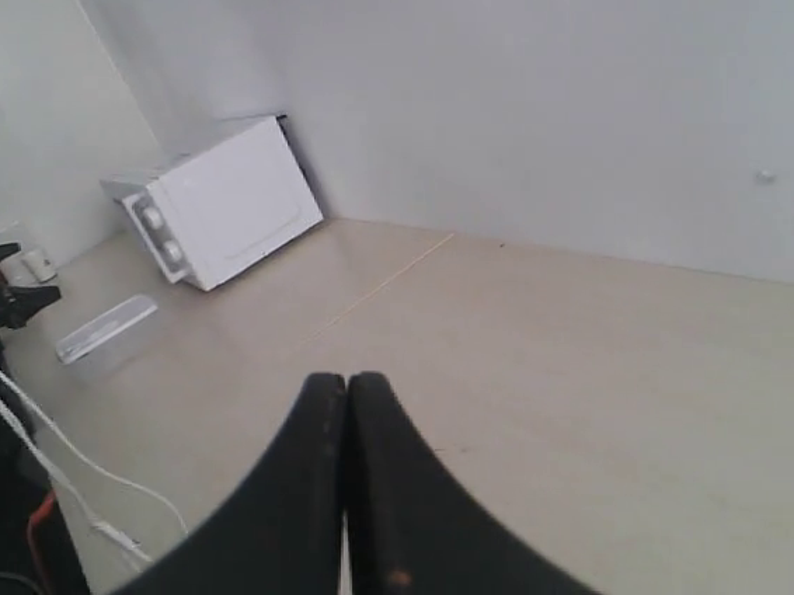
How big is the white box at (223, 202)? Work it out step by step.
True size: about 34.6 cm
Edges: (144, 241), (298, 166)
Apparent size = sqrt((298 - 144)^2 + (241 - 166)^2) = 171 px
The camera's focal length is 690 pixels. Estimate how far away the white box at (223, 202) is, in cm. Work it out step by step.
Depth = focal length * true size / apparent size = 690 * 34.6 / 171 = 139.6 cm
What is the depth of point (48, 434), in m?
1.101
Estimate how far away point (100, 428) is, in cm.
104.3
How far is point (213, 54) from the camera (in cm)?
151.7
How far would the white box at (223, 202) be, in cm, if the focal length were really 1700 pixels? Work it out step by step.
Depth = focal length * true size / apparent size = 1700 * 34.6 / 171 = 344.0 cm
